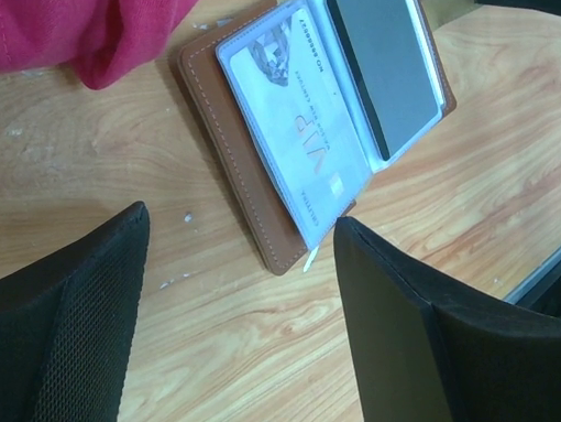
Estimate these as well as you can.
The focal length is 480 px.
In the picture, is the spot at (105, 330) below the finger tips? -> yes
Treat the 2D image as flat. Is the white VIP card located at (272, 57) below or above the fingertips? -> above
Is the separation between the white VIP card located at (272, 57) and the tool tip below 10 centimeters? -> yes
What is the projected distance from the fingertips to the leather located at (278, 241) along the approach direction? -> 20 millimeters
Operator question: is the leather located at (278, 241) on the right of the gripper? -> yes
